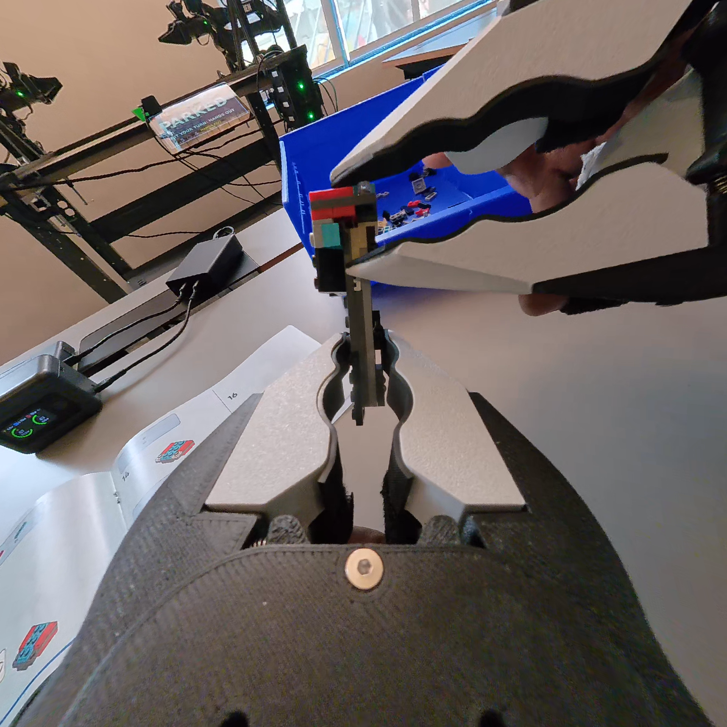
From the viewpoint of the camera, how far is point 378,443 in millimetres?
201

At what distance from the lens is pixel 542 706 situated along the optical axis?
1.48 inches

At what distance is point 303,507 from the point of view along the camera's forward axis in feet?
0.227

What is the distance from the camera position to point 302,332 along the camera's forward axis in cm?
29.8

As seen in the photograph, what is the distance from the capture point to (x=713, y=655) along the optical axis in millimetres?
110

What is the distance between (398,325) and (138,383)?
277mm

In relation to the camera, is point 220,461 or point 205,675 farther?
point 220,461

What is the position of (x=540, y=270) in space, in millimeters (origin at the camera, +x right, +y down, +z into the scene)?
(52, -27, 90)

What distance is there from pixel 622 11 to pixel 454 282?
0.242 feet

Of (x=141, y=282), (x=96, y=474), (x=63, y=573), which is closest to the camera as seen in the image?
(x=63, y=573)

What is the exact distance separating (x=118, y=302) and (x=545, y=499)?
0.599 meters

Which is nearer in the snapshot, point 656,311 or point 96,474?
point 656,311

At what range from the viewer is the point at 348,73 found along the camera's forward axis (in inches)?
89.68

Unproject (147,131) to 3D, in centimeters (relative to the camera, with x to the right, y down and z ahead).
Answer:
(-75.4, -81.0, 106.7)

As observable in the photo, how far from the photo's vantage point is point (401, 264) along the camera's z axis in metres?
0.103

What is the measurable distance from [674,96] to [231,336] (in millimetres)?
339

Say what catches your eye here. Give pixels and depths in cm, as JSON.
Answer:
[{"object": "open instruction booklet", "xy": [157, 452], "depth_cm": 23.2}, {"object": "lego build", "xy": [338, 232], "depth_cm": 11.1}, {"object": "blue bin", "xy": [314, 169], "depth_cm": 45.4}, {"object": "long dark grey plate", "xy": [364, 354], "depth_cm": 12.5}]

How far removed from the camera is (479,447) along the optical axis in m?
0.076
